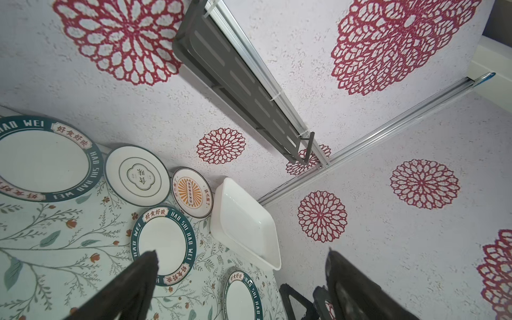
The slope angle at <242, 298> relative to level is 1 deg.
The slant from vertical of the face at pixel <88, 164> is 72 deg.
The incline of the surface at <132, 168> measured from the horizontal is 1 deg.
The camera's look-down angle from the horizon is 19 deg.
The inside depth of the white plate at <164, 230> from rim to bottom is 0.6 inches.
